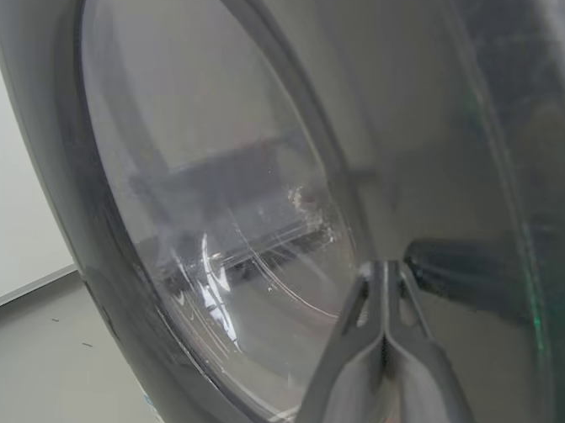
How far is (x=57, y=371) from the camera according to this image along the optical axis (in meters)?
0.830

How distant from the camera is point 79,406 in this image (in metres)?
0.728

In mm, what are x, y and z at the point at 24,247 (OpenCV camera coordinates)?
(-570, 87, 1041)

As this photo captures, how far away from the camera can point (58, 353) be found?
2.915 feet

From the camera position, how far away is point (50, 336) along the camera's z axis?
950 millimetres

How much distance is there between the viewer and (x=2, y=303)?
1.030m

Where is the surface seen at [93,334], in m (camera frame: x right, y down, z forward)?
(-0.393, 0.262, 0.929)

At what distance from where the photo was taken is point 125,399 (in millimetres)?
720

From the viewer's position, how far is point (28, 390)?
0.795 metres

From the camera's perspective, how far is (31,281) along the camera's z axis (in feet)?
3.463

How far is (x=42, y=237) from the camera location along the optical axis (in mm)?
1061

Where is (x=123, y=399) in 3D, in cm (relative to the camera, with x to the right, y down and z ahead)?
(-26.8, 32.0, 72.1)
